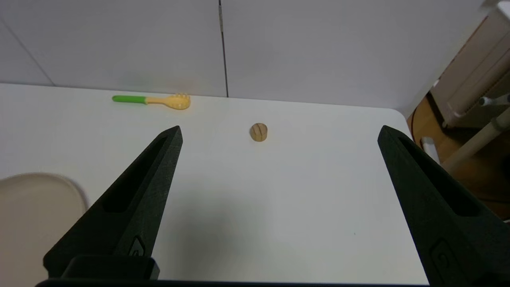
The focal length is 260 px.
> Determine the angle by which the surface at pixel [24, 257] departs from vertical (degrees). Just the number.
89
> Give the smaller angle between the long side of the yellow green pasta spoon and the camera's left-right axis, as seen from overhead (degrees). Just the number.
2
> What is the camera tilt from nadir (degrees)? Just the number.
36
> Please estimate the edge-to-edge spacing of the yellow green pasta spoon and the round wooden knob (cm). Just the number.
15
